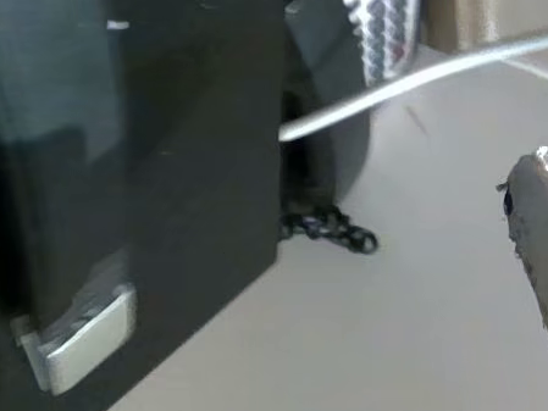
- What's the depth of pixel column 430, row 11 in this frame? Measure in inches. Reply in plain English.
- About 21.3 inches from the camera.
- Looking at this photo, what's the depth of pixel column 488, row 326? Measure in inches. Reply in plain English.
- 18.6 inches from the camera.
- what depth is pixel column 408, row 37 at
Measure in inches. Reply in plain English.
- About 21.3 inches.
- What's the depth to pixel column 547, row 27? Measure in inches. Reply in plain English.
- About 19.6 inches.
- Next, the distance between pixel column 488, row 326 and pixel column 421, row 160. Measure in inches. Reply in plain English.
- Roughly 4.7 inches.
